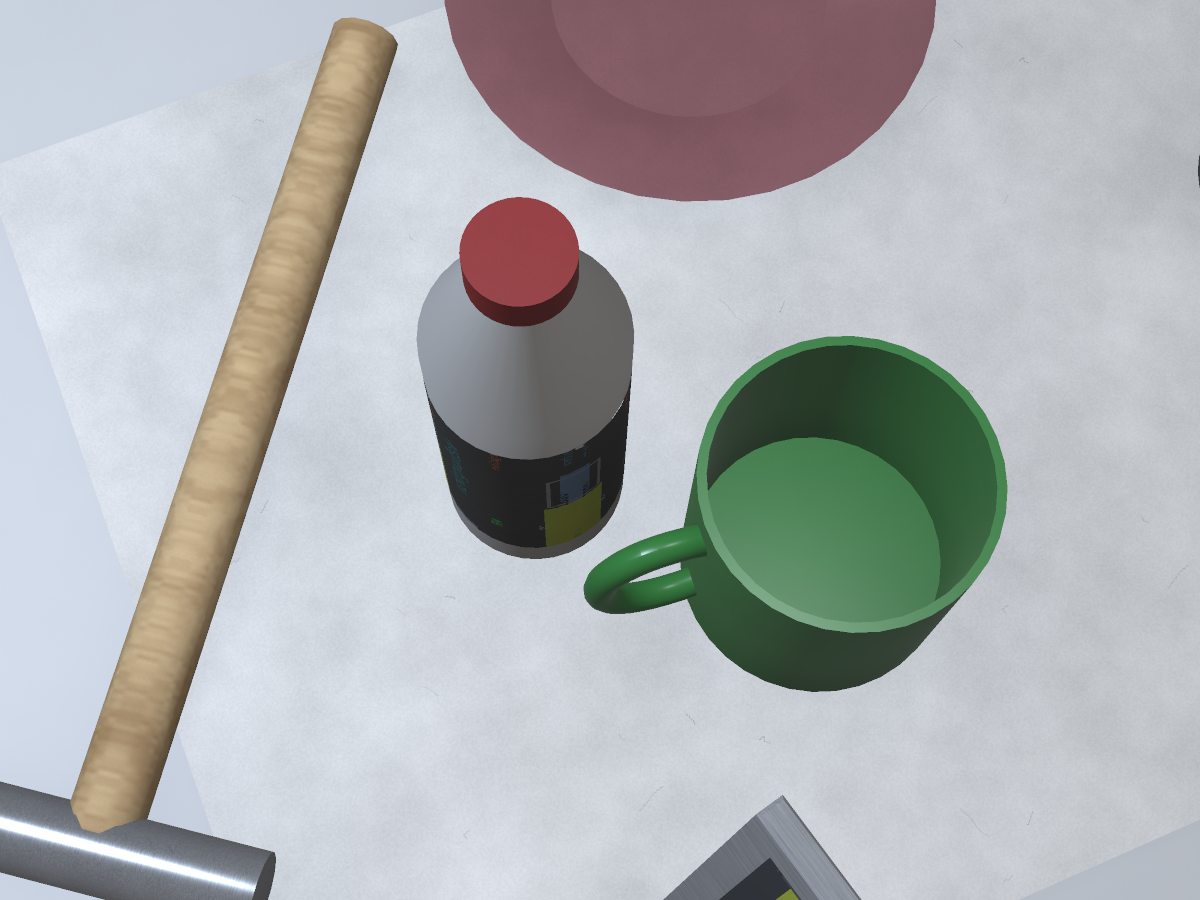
> Report the point-to-point distance between the mug at pixel x=826, y=515 and the spot at x=679, y=73. No need to be exact.
18 cm
> Report the point-to-point distance between the spot at x=1175, y=467 and the bottle at pixel x=528, y=381. No need to be exact.
27 cm
> Report the point-to-point distance between the spot at x=341, y=12 and the spot at x=276, y=329. No need to be exact.
14 cm
> Report the point-to-point distance between the spot at x=570, y=53 and the spot at x=506, y=227. No need to be exact.
24 cm
> For this image, determine the depth of the mug at pixel x=826, y=515. No need to be exact.
61 cm
> Looking at this photo, what's the depth of the bottle at pixel x=528, y=381? No need to be exact.
47 cm
> Where along the depth axis is the spot at x=779, y=400, counting from the camera? No need to be exact.
58 cm
